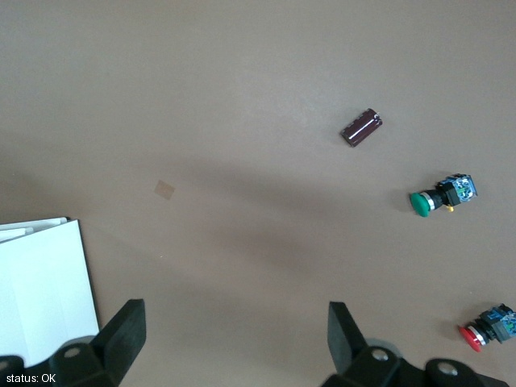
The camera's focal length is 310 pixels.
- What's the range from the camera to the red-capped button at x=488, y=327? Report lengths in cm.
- 46.9 cm.
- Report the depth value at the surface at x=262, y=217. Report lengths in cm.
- 49.9 cm.
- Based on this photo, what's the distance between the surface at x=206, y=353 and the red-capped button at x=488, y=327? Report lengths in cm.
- 45.9 cm.
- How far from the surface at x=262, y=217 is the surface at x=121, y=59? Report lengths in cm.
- 33.0 cm.
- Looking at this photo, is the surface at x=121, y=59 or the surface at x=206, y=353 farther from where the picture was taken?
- The surface at x=206, y=353.
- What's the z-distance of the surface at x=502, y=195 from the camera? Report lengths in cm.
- 45.1 cm.
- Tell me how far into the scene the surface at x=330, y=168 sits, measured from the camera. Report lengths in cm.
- 47.3 cm.
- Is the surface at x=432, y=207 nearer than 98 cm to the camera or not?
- Yep.
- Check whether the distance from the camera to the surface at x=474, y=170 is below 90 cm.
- Yep.
